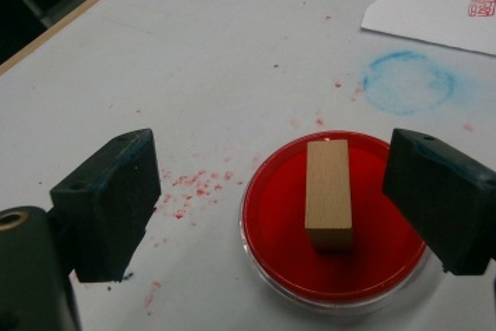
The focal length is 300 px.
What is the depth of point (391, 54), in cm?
18.1
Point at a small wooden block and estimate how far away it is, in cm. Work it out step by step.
Location: (327, 193)
Endpoints: (329, 139), (329, 251)
Apparent size = 251 - 139 = 112 px
Real size ~ 4.2 cm
Distance = focal length * real size / apparent size = 300 * 4.2 / 112 = 11.2 cm
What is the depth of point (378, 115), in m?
0.160
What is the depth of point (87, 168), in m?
0.076
